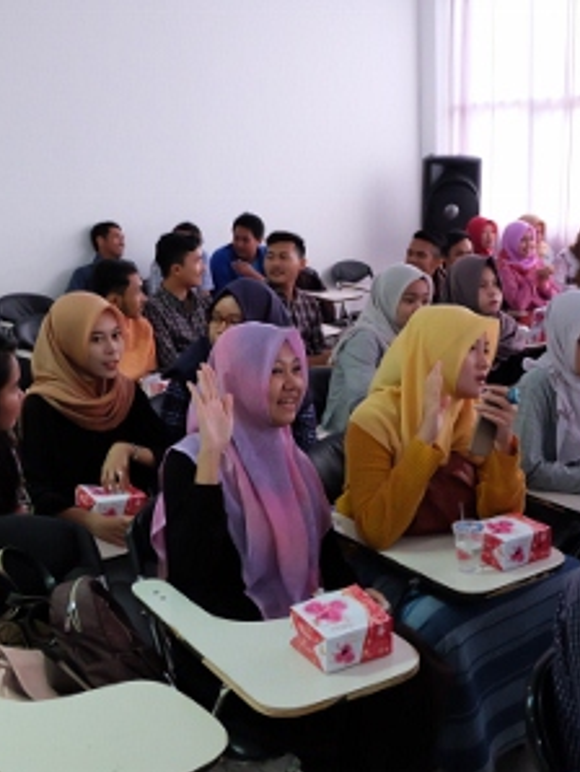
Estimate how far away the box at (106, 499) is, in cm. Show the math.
Edge pixels: (75, 497), (145, 499)
True size ≈ 17.5 cm
Size in the image = √((145 - 75)² + (499 - 497)²) = 70 px
Focal length ≈ 970 px
Distance from the camera = focal length × true size / size in the image = 970 × 17.5 / 70 = 242.5 cm
